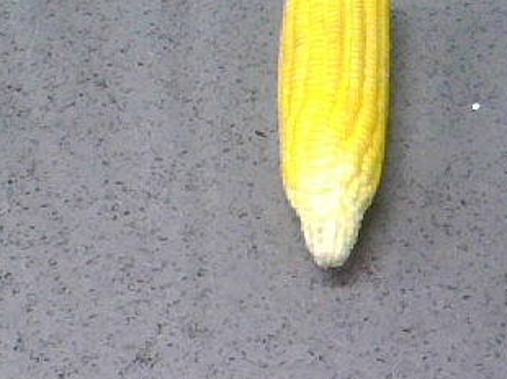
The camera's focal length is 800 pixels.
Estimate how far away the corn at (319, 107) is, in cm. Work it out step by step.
Physical size ~ 4.6 cm
Opposite edges: (278, 107), (386, 107)
Size in the image = 386 - 278 = 108 px
Depth = focal length * physical size / size in the image = 800 * 4.6 / 108 = 34.1 cm
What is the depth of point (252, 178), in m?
0.366
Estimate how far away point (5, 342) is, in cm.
31.5
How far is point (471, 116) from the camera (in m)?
0.390
